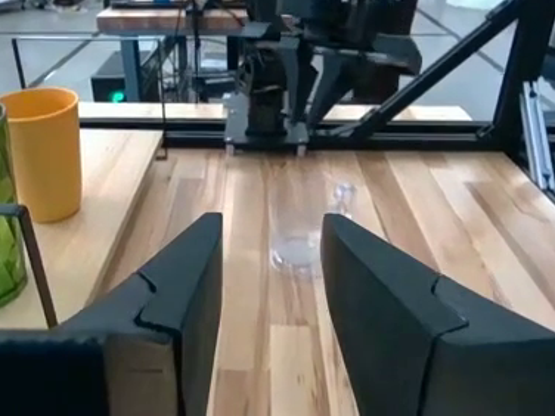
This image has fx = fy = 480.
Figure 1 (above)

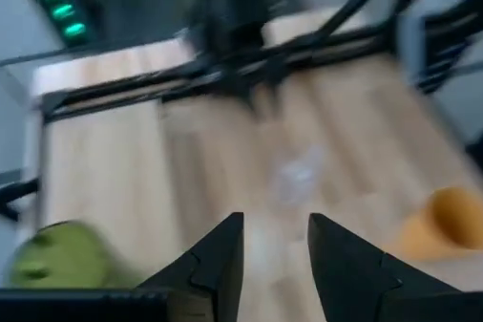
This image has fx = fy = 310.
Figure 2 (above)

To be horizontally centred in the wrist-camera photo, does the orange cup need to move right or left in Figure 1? Right.
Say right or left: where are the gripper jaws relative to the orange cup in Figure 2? Left.
